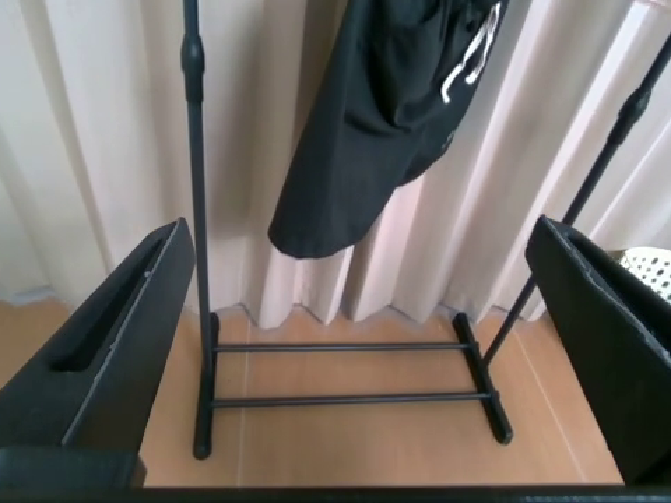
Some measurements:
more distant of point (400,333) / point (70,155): point (400,333)
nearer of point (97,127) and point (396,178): point (396,178)
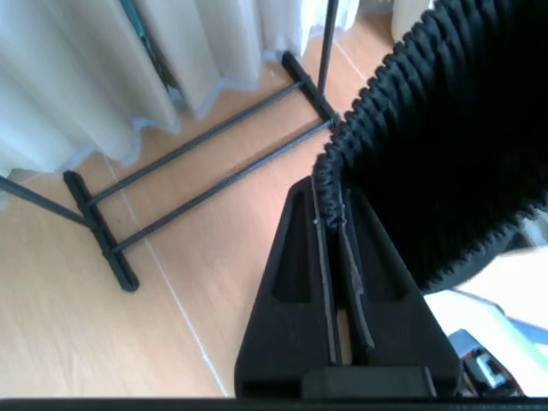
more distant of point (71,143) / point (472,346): point (71,143)
